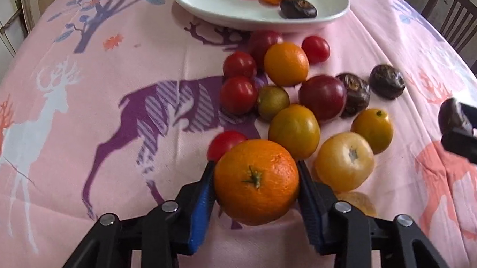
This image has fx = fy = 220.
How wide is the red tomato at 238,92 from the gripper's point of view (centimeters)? 2.8 cm
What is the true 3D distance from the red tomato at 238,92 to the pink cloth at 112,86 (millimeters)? 136 mm
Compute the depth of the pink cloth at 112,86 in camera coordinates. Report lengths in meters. 0.183 m
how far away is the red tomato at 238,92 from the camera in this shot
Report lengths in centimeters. 15.8 cm
